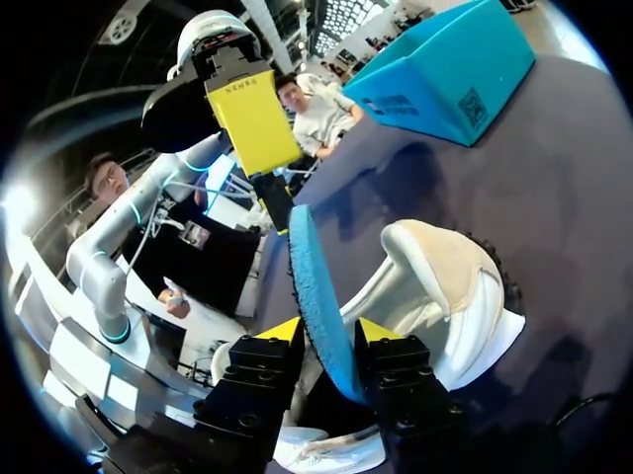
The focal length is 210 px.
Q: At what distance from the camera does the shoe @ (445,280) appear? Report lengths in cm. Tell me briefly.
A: The camera is separated from the shoe @ (445,280) by 6.8 centimetres.
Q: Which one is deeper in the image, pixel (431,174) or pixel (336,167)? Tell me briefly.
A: Checking pixel (336,167) against pixel (431,174), the farther from the camera turns out to be pixel (336,167).
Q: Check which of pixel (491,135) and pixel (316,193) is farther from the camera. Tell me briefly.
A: Of pixel (491,135) and pixel (316,193), the one sitting further away is pixel (316,193).
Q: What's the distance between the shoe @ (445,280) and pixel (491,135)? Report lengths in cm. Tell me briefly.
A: The shoe @ (445,280) and pixel (491,135) sit about 25.1 centimetres from each other.
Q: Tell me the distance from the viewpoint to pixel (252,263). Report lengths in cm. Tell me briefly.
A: Pixel (252,263) appears at a camera distance of 82.9 centimetres.
